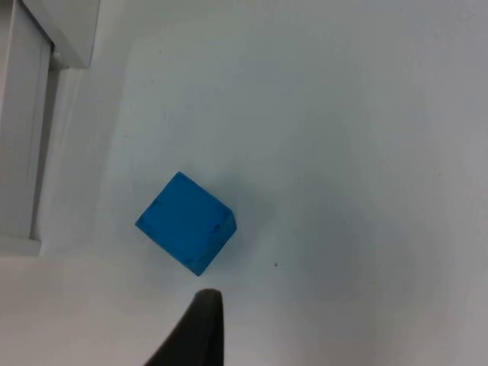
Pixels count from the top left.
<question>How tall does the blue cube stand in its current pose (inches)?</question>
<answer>2.2</answer>
